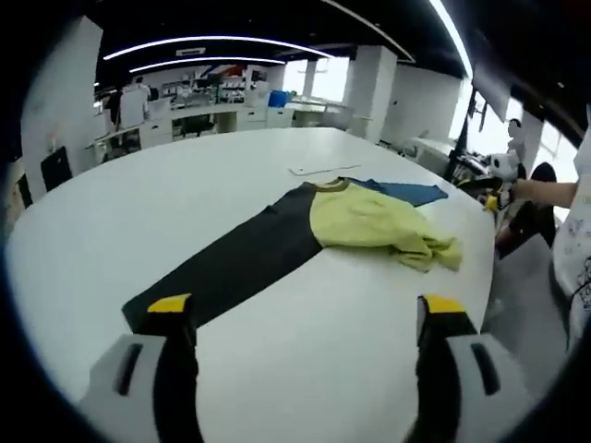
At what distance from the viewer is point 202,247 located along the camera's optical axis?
28.3 centimetres

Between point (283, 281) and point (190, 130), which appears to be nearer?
point (283, 281)

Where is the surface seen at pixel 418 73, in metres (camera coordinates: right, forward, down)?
(2.992, 3.392, -3.736)

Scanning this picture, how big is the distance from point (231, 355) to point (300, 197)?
342mm

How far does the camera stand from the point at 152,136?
56.56 inches

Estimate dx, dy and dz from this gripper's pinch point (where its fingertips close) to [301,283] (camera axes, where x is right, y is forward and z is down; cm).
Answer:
(-0.2, 13.5, 4.4)

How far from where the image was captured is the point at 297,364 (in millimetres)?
167

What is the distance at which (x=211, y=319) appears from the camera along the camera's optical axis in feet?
0.633

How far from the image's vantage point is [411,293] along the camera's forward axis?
0.843 ft

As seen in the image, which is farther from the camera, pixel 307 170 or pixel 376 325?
pixel 307 170

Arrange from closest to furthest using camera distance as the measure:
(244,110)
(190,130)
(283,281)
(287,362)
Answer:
(287,362)
(283,281)
(244,110)
(190,130)

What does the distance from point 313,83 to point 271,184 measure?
6.712 m

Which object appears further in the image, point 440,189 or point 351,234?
point 440,189

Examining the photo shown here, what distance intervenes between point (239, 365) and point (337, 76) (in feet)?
21.491

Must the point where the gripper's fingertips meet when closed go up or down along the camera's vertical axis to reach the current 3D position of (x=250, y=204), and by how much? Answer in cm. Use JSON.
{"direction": "up", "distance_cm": 7.5}

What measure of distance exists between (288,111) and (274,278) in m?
2.583

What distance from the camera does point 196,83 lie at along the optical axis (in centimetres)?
423.4

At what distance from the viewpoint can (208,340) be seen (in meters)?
0.170

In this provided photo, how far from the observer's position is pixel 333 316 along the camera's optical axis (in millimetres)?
223

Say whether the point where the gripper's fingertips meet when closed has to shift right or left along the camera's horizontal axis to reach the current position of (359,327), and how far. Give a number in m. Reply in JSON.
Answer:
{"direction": "right", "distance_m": 0.073}

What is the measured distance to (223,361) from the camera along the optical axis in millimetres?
154

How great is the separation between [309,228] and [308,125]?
2965 millimetres

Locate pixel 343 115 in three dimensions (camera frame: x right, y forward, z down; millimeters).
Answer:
(579, 2616, -1506)

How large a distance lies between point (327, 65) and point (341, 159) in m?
6.317

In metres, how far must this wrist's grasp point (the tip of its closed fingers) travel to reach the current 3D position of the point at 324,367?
0.126

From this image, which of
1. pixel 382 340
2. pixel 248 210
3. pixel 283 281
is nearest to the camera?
pixel 382 340

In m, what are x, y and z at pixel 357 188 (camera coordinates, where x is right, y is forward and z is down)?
(0.143, 0.507, -0.073)
